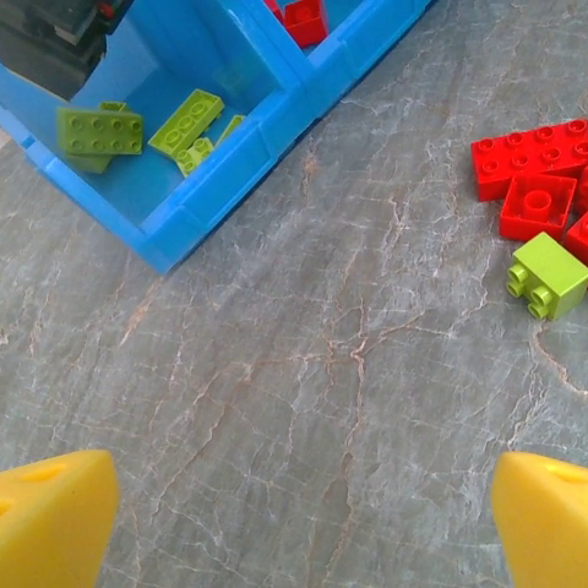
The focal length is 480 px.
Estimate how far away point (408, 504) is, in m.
0.23
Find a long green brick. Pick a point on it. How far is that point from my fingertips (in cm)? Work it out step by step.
Where the fingertips would meet: at (302, 473), depth ≈ 9.4 cm
Long green brick: at (202, 107), depth ≈ 39.5 cm
Ahead = object depth − fingertip depth = 39.5 − 9.4 = 30.1 cm
Right of the fingertips ≈ -7.8 cm
Down from the fingertips ≈ -18.9 cm
Distance = √(ahead² + right² + down²) = √(30.1² + (-7.8)² + (-18.9)²) = 36.4 cm
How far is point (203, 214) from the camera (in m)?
0.32
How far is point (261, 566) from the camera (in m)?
0.24
